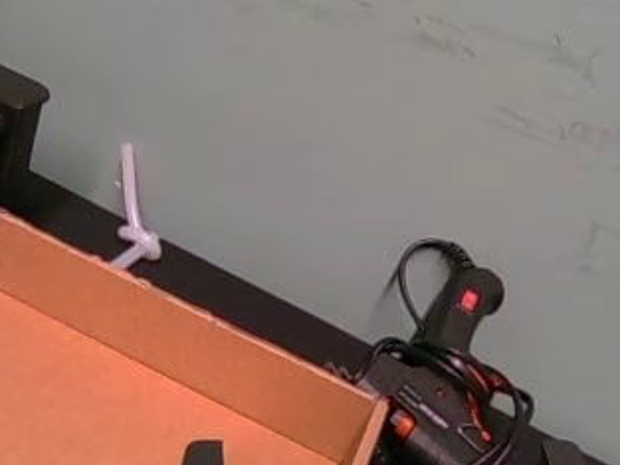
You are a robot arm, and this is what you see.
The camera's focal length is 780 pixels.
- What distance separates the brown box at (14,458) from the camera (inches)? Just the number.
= 11.7
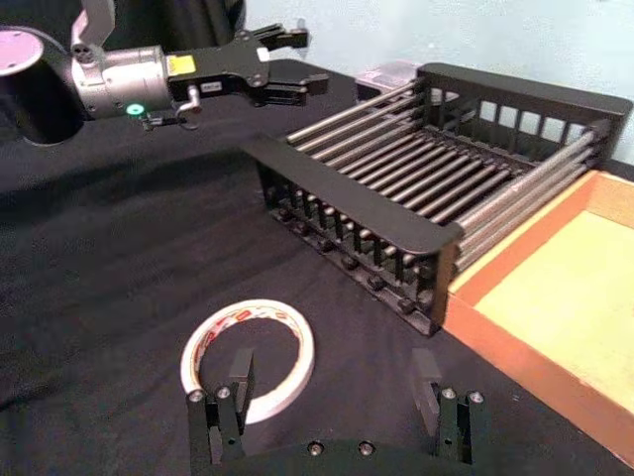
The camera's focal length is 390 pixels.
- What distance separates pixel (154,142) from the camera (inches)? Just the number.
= 24.3
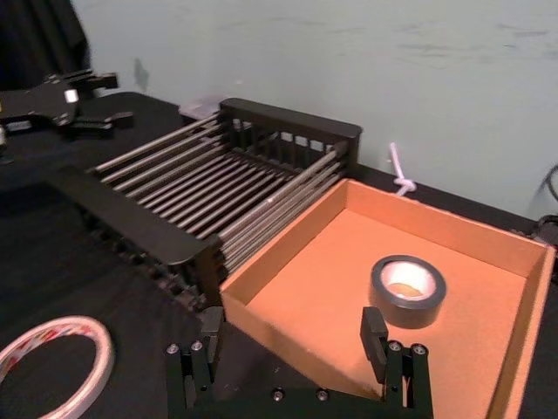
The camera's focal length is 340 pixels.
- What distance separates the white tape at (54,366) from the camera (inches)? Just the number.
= 10.5
